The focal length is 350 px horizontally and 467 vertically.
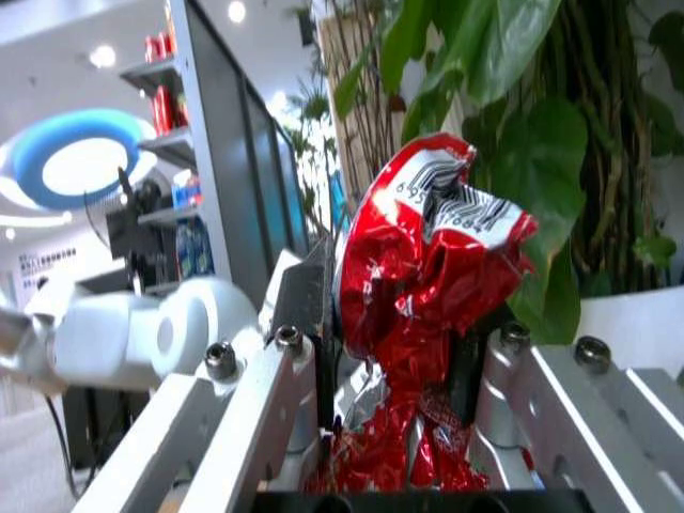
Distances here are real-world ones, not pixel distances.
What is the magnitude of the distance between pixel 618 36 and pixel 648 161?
0.141 m

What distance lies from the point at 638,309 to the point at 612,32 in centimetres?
29.4

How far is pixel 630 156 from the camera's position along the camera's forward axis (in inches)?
19.22

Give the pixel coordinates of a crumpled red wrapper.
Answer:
(428,278)

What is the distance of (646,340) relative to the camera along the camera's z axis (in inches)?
18.92

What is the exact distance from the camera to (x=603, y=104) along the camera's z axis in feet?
1.573

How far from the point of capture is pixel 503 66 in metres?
0.362

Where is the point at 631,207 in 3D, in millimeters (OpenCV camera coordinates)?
(412, -56, 488)

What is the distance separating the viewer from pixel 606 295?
493 mm

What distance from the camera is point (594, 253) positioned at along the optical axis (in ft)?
1.628

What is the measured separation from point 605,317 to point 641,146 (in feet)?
0.617

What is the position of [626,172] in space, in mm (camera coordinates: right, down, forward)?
(403, -93, 484)

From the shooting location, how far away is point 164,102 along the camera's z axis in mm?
1459

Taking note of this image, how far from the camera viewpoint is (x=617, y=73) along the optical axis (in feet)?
1.583
